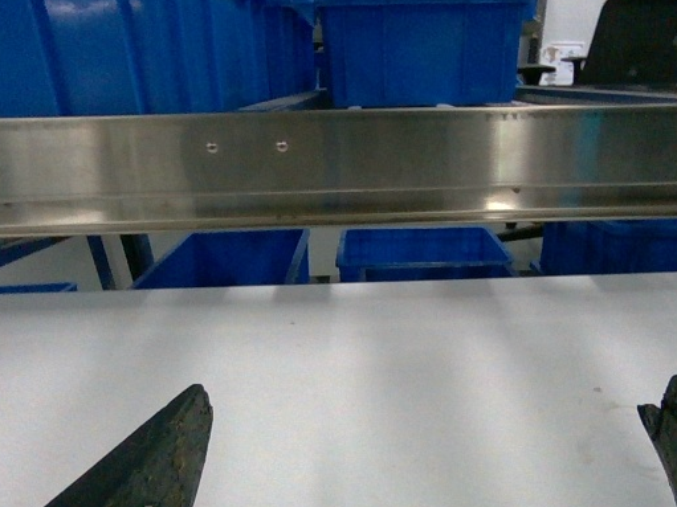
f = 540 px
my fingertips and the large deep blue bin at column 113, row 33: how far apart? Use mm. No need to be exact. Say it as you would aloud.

Four hundred thirty-nine millimetres

